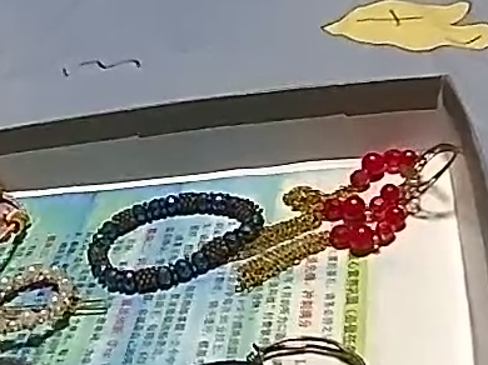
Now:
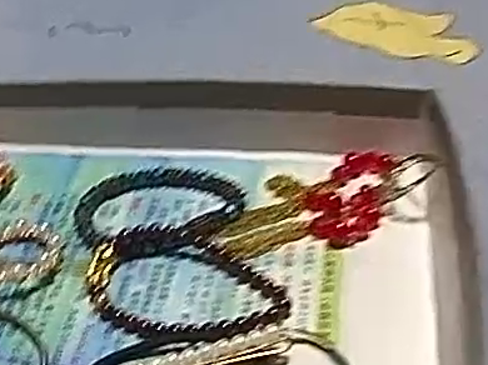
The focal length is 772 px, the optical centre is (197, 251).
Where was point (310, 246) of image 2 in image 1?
[333, 257]
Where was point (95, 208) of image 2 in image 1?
[110, 243]
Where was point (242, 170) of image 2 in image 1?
[258, 186]
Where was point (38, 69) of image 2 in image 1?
[51, 111]
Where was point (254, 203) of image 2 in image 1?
[272, 218]
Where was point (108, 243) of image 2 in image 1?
[123, 278]
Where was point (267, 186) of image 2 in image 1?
[285, 200]
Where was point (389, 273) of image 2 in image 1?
[418, 275]
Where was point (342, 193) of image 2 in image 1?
[363, 196]
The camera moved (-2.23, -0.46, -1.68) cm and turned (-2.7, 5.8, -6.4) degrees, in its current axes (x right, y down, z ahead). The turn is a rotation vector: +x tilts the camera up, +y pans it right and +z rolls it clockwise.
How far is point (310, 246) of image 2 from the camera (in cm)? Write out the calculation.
In image 1: (333, 257)
Lens distortion: small
Corrected for the turn = (333, 257) rotated by (2.7, -5.8, 6.4) degrees = (254, 231)
Disparity in x = 254 - 310 = -56 px
Pixels from centre = 254 - 197 = 57 px
Depth = (focal length · move right - pixels from centre · move ahead) / disparity = (772 · (-2.23) - 57 · (-1.68)) / (-56) = (-1721.56 - (-95.76)) / (-56) = -1625.8 / (-56) = 29.0 cm
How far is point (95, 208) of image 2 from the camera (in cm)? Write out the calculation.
In image 1: (110, 243)
Lens distortion: small
Corrected for the turn = (110, 243) rotated by (2.7, -5.8, 6.4) degrees = (33, 192)
Disparity in x = 33 - 95 = -62 px
Pixels from centre = 33 - 197 = -164 px
Depth = (focal length · move right - pixels from centre · move ahead) / disparity = (772 · (-2.23) - (-164) · (-1.68)) / (-62) = (-1721.56 - 275.52) / (-62) = -1997.08 / (-62) = 32.2 cm
